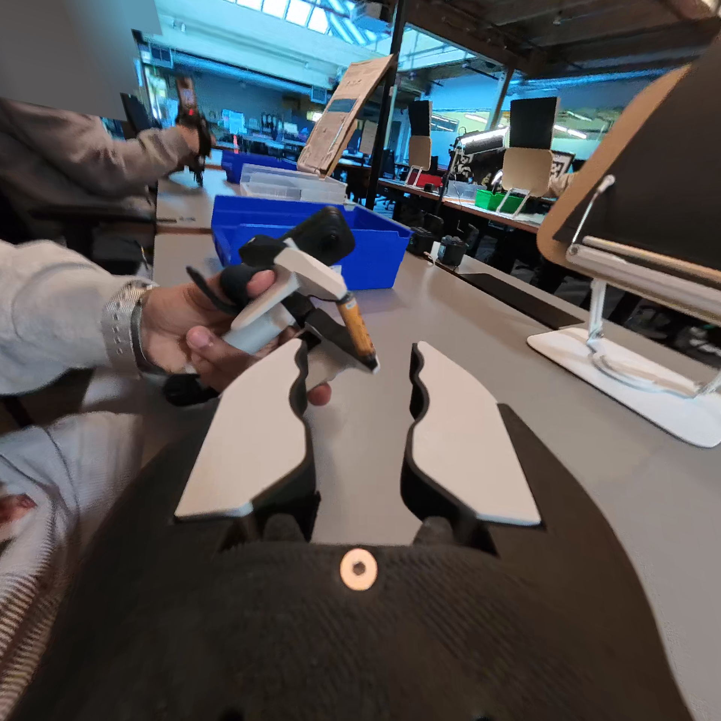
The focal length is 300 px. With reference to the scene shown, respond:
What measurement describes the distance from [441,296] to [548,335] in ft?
0.62

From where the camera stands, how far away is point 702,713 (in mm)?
149

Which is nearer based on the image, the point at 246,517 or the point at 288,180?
the point at 246,517

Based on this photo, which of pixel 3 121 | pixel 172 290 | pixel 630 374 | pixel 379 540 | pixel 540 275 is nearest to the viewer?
pixel 379 540

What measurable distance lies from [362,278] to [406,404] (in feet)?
0.94

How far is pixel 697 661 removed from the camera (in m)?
0.17

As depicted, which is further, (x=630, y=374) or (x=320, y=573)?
(x=630, y=374)

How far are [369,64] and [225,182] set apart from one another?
71.5cm

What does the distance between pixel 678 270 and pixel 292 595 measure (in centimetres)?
42.9

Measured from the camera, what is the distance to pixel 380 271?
52.4 centimetres

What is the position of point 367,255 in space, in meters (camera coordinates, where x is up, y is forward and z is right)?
(0.169, 0.490, 0.012)

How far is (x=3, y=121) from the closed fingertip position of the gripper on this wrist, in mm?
1124

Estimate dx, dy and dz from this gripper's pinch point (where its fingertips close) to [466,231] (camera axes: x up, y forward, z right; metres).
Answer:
(0.312, 0.603, 0.264)

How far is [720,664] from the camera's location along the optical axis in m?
0.17

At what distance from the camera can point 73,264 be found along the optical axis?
24.3cm

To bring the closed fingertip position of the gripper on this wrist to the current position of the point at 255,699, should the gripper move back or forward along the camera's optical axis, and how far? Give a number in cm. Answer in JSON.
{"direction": "back", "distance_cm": 10.8}

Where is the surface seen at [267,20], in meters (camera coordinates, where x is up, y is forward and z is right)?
(5.385, 4.790, -1.472)

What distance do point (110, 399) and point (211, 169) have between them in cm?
165.4

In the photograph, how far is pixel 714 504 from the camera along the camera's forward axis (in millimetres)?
257

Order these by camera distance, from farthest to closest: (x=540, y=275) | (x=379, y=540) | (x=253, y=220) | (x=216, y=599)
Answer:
(x=540, y=275) > (x=253, y=220) > (x=379, y=540) > (x=216, y=599)

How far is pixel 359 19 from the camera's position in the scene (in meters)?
4.74

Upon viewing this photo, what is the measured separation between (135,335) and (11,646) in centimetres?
20.5

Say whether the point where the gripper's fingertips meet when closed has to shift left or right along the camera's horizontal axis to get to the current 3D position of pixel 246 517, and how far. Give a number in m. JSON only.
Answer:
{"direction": "left", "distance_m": 0.023}

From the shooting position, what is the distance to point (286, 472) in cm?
7.0

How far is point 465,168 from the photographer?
2.61 m

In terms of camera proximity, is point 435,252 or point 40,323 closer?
point 40,323

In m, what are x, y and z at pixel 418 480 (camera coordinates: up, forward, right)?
(-0.028, 0.071, 0.014)
